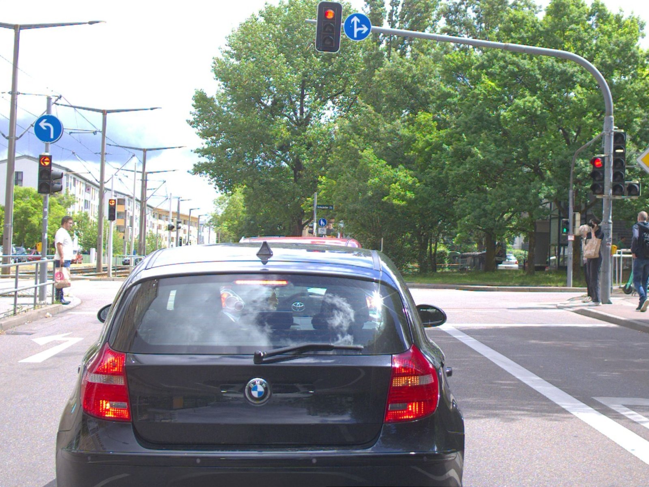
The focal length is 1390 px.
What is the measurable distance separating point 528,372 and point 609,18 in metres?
46.6

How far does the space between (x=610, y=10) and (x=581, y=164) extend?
852cm

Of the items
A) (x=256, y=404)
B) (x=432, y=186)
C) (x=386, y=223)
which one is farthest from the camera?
(x=386, y=223)

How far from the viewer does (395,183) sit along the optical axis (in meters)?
65.1

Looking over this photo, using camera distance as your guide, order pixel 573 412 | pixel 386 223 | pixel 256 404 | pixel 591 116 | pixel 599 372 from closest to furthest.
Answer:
pixel 256 404, pixel 573 412, pixel 599 372, pixel 591 116, pixel 386 223

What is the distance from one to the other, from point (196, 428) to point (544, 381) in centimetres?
952

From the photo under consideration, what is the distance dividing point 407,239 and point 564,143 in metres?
15.0

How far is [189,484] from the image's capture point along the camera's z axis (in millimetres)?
5194

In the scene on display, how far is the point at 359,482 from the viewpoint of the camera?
5.31m

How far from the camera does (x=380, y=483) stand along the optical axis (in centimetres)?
531

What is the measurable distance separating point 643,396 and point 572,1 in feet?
155

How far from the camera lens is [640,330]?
22.3 metres

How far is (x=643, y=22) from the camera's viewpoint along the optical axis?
6048 cm

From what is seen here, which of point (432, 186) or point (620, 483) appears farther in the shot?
point (432, 186)

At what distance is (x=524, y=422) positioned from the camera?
11.1m

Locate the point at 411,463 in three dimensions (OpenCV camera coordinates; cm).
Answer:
(33, 83, 530)

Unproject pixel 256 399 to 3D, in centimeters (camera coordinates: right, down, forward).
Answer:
(-26, 59, 527)

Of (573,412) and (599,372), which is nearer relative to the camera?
(573,412)

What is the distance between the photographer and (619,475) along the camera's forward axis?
873 cm

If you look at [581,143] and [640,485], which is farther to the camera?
[581,143]

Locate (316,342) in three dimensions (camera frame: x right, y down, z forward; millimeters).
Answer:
(-32, 417, 5904)

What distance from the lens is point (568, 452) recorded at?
9762 mm

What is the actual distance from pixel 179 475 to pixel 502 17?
217ft
